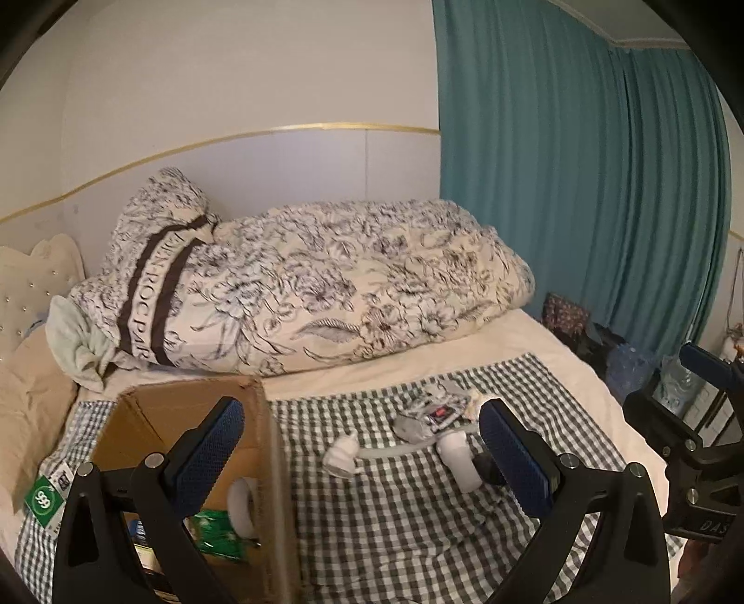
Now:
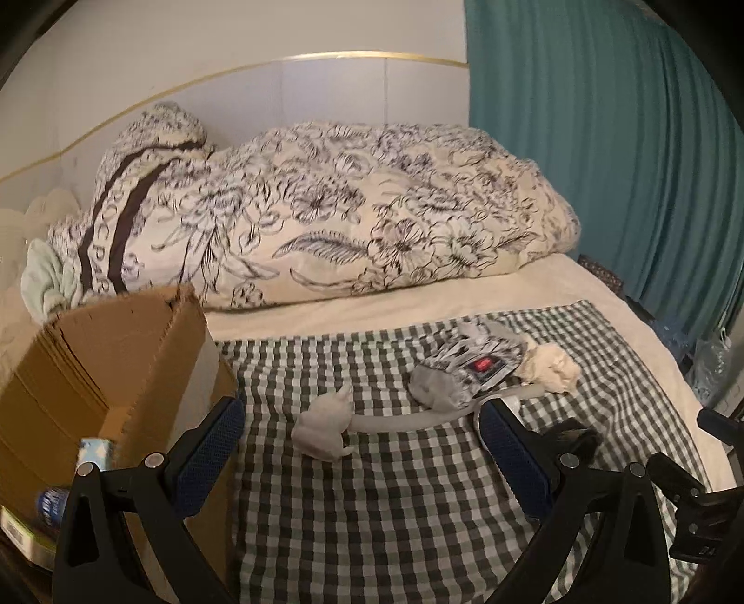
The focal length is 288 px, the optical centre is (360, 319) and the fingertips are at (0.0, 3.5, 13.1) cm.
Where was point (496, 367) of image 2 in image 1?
[449, 414]
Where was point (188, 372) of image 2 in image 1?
[269, 437]
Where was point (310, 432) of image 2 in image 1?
[336, 460]
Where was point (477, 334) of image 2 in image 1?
[437, 392]
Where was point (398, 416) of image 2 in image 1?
[387, 448]
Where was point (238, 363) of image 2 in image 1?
[275, 418]
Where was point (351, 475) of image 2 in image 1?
[361, 485]
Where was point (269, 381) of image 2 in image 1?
[299, 429]
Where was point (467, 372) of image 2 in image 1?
[429, 418]
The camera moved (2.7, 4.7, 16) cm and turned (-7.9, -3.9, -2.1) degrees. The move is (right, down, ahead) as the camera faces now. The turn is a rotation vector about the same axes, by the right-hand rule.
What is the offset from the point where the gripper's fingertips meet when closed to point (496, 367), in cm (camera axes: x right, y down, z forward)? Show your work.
In image 1: (449, 414)
Lens distortion: too large to triangulate
Depth by eye ≈ 24.9 cm
Right of the camera ≈ 13.0 cm
Down from the camera ≈ 4.6 cm
Offset = (right, down, depth) - fingertips = (13.0, 4.6, 24.9) - (0.0, 3.5, 13.1) = (13.0, 1.1, 11.8) cm
Would closing now pinch that exact spot? no
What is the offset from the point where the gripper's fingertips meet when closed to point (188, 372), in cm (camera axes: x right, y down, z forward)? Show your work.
In image 1: (269, 437)
Lens distortion: too large to triangulate
Depth by eye ≈ 16.4 cm
Right of the camera ≈ -11.5 cm
Down from the camera ≈ 3.6 cm
Offset = (right, down, depth) - fingertips = (-11.5, 3.6, 16.4) - (0.0, 3.5, 13.1) = (-11.5, 0.1, 3.3) cm
Would closing now pinch that exact spot? no
